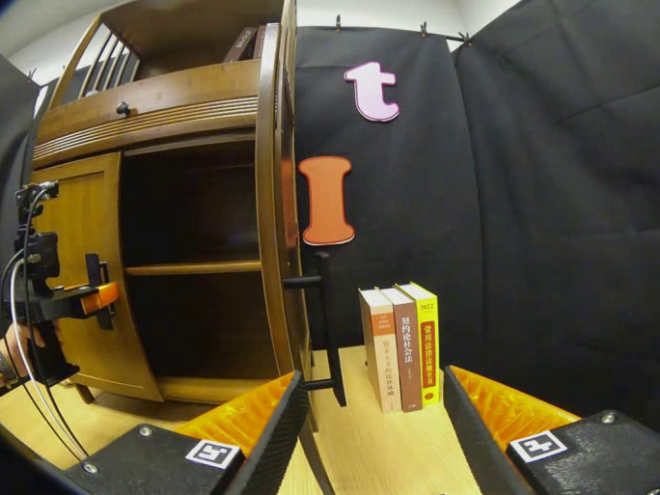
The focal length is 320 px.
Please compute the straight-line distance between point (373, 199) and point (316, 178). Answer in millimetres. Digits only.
211
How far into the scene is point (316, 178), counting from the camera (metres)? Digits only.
1.014
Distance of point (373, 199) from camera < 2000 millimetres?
yes
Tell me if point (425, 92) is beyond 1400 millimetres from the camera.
no
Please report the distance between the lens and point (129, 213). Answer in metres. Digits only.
0.503
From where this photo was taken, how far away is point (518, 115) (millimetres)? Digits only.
816
